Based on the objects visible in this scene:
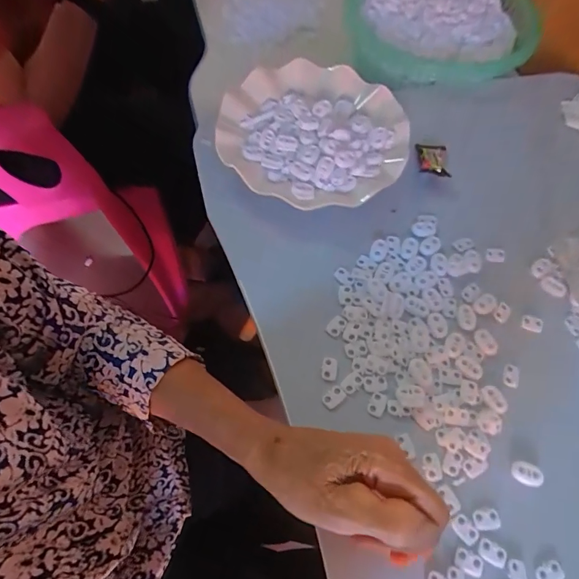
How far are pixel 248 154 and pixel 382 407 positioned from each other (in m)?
0.260

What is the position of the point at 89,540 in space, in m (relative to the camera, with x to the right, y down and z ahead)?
(-0.153, 0.193, 0.286)

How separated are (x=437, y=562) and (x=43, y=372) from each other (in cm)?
31.0

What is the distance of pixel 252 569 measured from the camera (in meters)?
0.382

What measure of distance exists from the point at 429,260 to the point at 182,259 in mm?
861

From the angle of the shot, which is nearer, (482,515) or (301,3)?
(482,515)

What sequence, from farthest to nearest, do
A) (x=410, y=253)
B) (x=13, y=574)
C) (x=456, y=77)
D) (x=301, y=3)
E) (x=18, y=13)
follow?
(x=301, y=3), (x=18, y=13), (x=456, y=77), (x=410, y=253), (x=13, y=574)

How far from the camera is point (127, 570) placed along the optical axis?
32.2 cm

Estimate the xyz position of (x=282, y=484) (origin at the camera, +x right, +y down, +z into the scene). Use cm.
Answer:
(-0.4, 11.2, 21.6)

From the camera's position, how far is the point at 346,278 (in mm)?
345

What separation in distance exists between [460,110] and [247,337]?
0.668m

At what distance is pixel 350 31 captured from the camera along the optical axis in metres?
0.602

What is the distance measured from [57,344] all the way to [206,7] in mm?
652

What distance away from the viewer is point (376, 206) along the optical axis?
377mm

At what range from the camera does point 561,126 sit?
1.504ft

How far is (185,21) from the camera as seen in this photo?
0.721m

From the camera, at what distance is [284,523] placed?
16.05 inches

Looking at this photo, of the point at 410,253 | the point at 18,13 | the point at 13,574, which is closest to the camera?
the point at 13,574

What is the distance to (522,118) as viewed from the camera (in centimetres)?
47.0

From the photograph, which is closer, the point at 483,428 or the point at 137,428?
the point at 483,428

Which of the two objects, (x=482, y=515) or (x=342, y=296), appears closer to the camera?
(x=482, y=515)

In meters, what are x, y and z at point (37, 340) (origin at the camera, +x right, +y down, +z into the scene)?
(-0.180, 0.038, 0.281)

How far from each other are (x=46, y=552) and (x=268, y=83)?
47.9 centimetres
